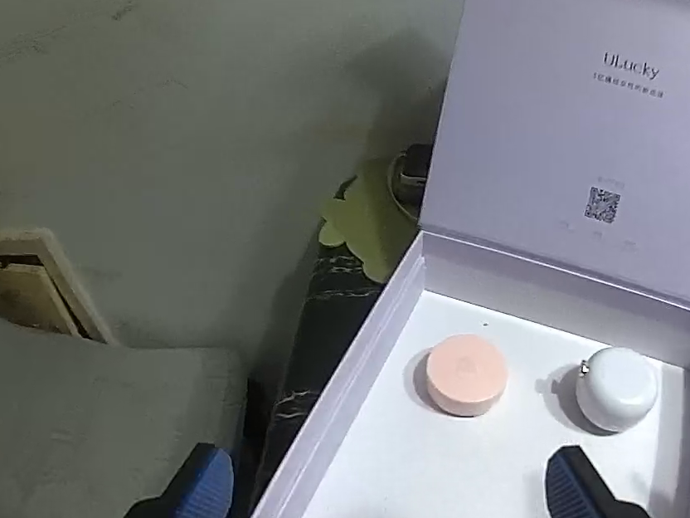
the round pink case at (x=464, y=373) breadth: 2.0 in
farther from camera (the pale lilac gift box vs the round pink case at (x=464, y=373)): the round pink case
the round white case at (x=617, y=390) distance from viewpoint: 10.9 in
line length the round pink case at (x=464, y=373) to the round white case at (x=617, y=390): 3.7 in
